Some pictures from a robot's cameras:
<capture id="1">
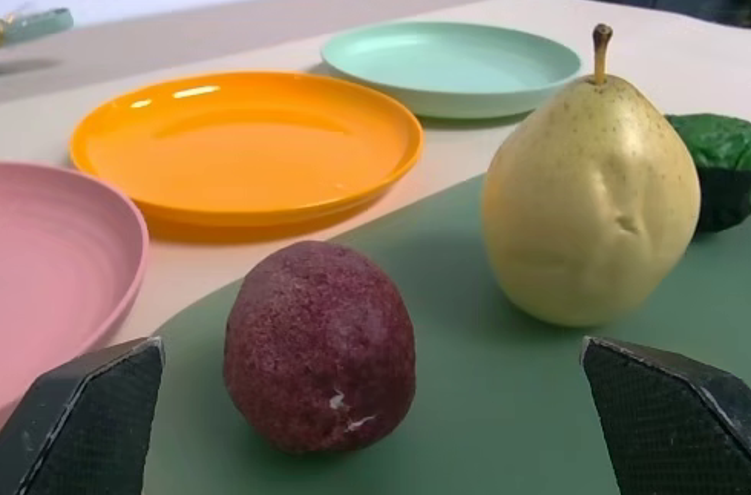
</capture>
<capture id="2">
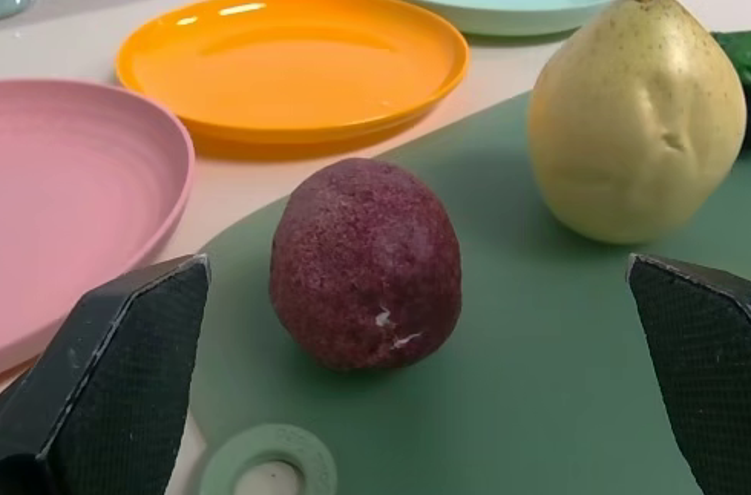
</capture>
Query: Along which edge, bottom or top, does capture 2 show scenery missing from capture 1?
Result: Bottom.
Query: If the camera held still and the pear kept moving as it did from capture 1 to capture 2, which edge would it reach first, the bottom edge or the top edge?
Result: The top edge.
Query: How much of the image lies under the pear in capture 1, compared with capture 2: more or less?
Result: Less.
